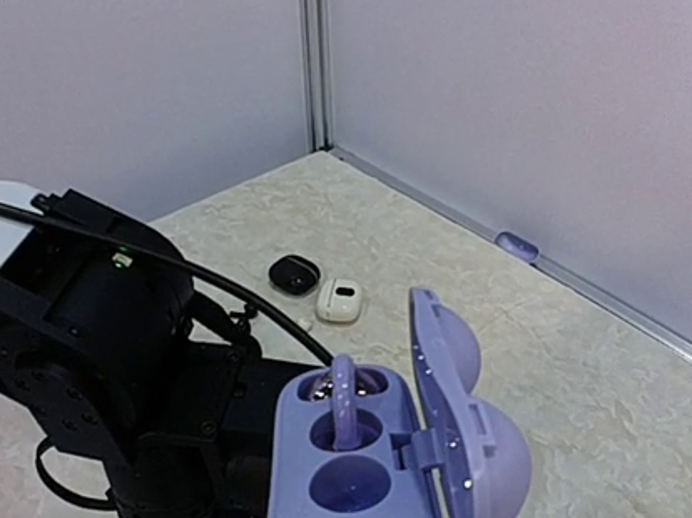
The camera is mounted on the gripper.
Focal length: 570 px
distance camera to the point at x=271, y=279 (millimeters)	618
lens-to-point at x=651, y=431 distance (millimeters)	444
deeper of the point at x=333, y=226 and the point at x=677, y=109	point at x=333, y=226
